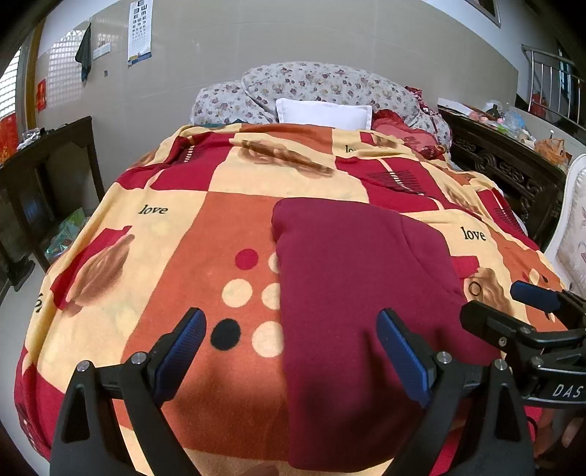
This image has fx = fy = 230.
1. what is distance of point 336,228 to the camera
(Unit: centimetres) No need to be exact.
21 centimetres.
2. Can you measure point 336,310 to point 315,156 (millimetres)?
424 millimetres.
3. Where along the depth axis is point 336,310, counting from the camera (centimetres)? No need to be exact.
15 centimetres.
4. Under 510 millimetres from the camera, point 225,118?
No.
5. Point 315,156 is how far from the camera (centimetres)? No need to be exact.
49 centimetres.
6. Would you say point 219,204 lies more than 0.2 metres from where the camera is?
Yes.
